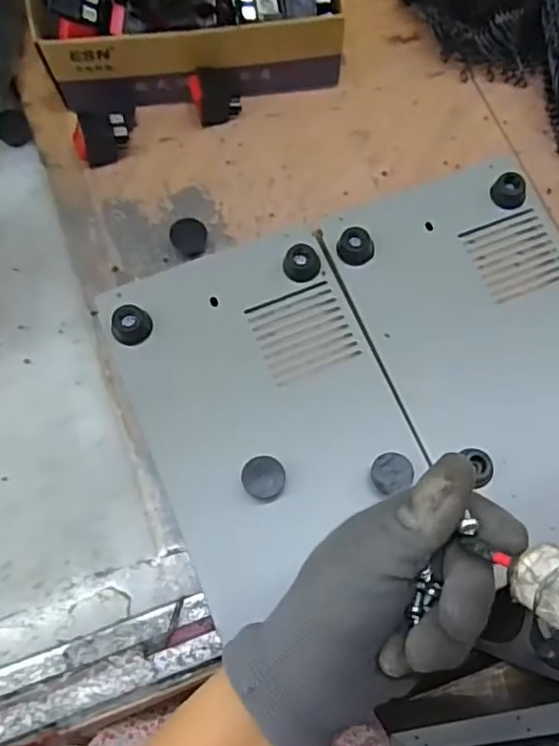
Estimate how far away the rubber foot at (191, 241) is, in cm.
42.3
